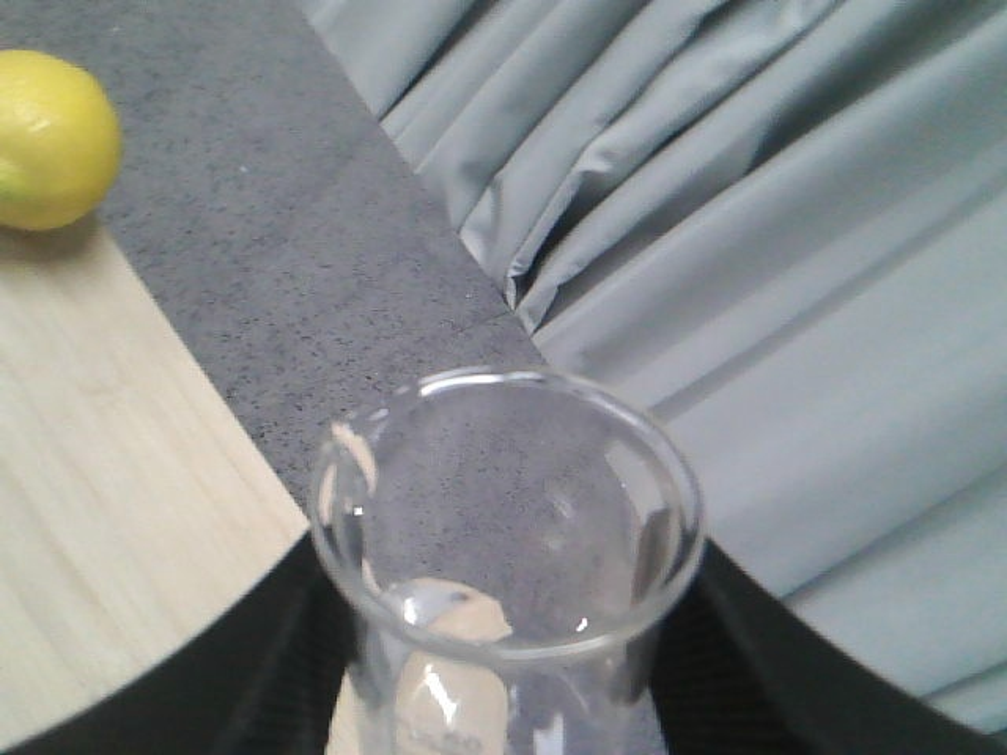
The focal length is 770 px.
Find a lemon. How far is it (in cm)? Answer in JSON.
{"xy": [60, 142], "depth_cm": 28.7}
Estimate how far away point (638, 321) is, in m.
0.621
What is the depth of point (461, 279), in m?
0.626
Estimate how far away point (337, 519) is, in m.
0.100
